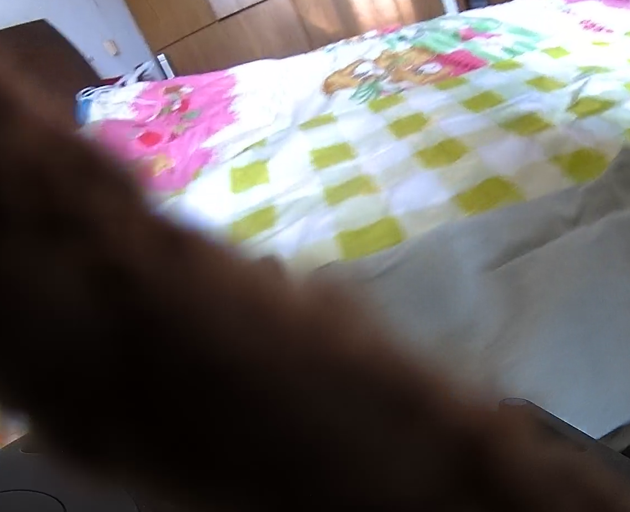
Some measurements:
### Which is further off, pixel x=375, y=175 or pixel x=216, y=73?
Pixel x=216, y=73.

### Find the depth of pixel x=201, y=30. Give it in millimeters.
2062 millimetres.

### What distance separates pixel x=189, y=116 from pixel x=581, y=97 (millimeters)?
858 millimetres.

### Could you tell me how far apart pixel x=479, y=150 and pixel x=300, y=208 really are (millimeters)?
203 millimetres.

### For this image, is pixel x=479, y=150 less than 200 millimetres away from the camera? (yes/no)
No.

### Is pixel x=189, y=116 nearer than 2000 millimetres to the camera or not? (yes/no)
Yes.

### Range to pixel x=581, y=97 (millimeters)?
432 millimetres.

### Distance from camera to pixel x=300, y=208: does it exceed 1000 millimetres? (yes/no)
No.

